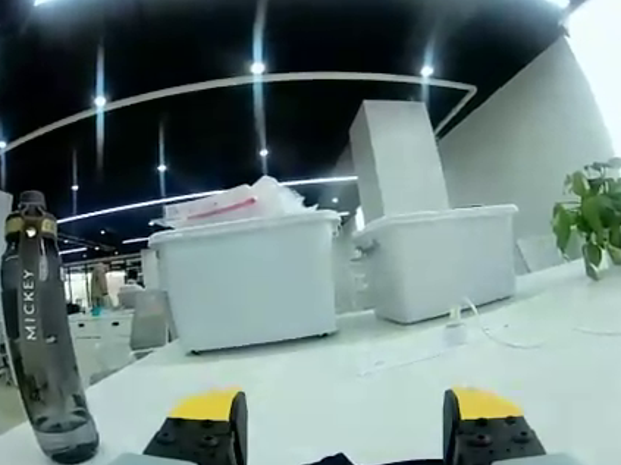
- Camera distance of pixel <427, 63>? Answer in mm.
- 2708 millimetres.
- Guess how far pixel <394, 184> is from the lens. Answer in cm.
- Maybe 290.0 centimetres.
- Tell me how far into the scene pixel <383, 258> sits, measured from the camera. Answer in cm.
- 69.1 centimetres or so.
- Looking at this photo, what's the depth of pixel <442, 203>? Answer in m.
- Around 2.917 metres.
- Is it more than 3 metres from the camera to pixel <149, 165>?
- yes
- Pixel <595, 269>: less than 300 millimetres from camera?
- no
